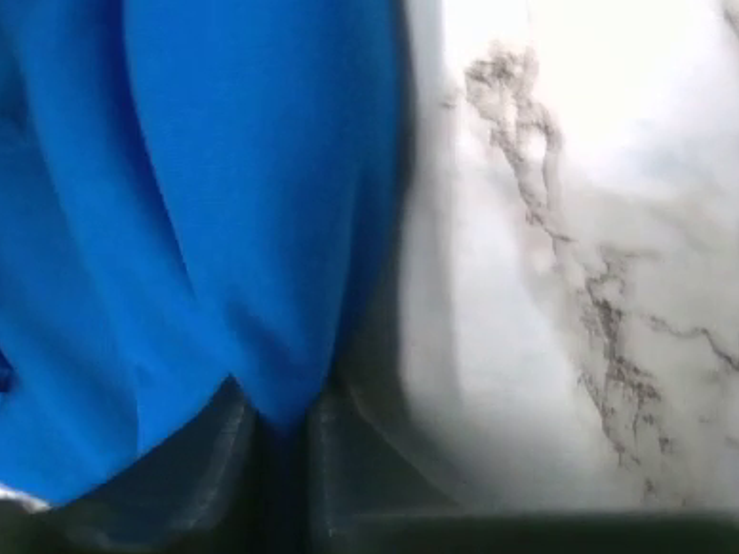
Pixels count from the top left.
**What's the camera depth reading for pixel x=42, y=248 in m? Round it.**
It's 0.21 meters away.

**Is pixel x=353, y=197 in front of pixel x=143, y=178, as seen from the camera? Reply YES or NO.**
YES

**Pixel x=214, y=122 — depth in m? Round it.**
About 0.13 meters.

**Estimate, in the real 3D scene, the distance from pixel x=143, y=178 to pixel x=353, y=197. Report lengths in m. Round it.**
Straight line: 0.06 meters.

**Looking at this photo, what's the depth of pixel x=84, y=288 in m? Round it.**
Its depth is about 0.20 meters.

**What is the depth value of pixel x=618, y=297 in m? Round it.**
I'd estimate 0.11 meters.

